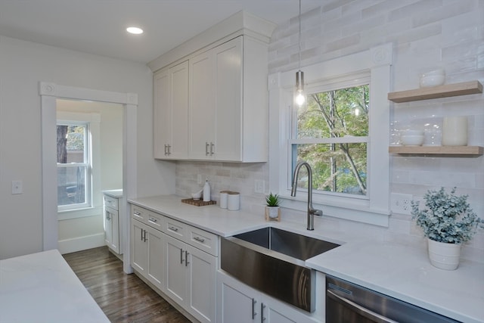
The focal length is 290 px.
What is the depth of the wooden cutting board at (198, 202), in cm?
305.6
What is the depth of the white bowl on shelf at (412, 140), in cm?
159.3
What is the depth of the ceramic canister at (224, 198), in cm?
285.2
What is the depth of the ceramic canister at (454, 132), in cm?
146.8
